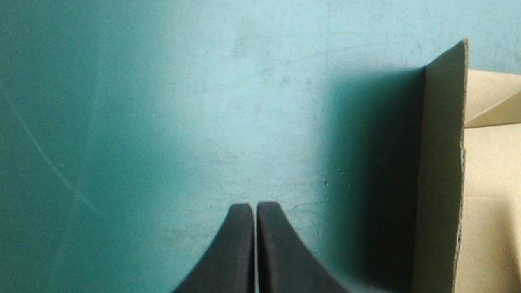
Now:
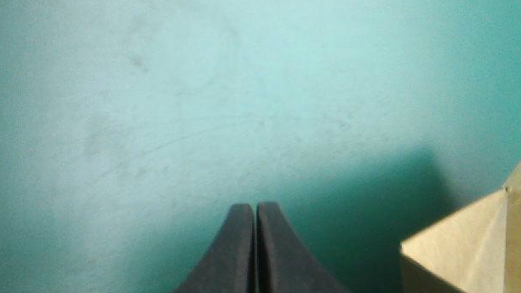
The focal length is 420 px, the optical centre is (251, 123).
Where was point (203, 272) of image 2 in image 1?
on the gripper
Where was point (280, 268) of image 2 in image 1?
on the gripper
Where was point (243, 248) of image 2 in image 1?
on the gripper
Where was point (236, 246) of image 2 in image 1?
on the gripper
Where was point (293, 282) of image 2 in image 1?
on the gripper
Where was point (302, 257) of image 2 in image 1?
on the gripper
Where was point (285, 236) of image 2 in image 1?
on the gripper
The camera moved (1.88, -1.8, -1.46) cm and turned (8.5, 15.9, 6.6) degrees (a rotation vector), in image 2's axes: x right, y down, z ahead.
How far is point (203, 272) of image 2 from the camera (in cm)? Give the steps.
Same point in image 1: it moves with the camera, so can't triangulate
Depth ≈ 8.4 cm
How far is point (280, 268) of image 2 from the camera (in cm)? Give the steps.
Same point in image 1: it moves with the camera, so can't triangulate
Depth ≈ 8.2 cm
